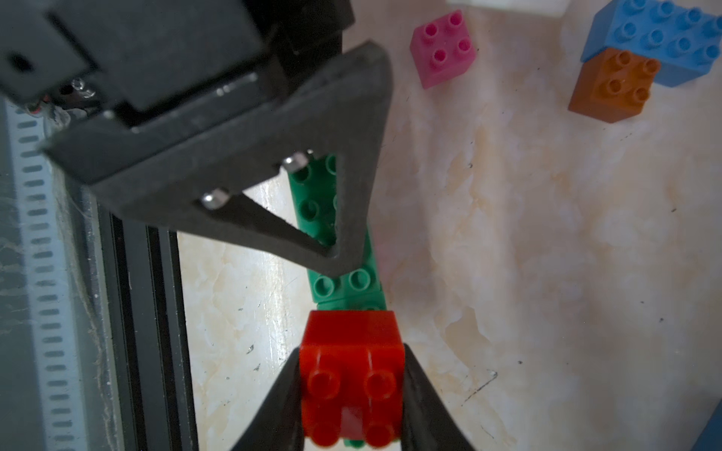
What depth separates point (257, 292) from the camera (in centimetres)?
19.6

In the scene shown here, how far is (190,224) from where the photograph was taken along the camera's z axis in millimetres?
66

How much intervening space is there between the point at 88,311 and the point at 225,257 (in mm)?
117

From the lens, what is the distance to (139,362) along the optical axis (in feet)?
0.664

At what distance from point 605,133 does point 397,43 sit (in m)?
0.158

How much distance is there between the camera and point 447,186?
184 mm

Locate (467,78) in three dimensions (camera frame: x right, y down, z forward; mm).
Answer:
(82, -94, 181)

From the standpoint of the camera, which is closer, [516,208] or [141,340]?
[516,208]

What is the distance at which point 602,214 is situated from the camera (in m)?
0.178

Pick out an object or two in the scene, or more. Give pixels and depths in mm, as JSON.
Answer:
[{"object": "red brick", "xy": [351, 344], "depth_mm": 77}]

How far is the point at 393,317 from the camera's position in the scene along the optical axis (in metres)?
0.091

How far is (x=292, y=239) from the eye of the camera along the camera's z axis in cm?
8.9

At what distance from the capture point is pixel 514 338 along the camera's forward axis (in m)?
0.185

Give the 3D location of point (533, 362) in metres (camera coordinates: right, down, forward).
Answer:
(0.132, 0.097, 0.184)

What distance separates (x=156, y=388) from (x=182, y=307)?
0.063 meters

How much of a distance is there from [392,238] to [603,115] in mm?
161

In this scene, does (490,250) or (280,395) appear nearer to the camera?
(280,395)
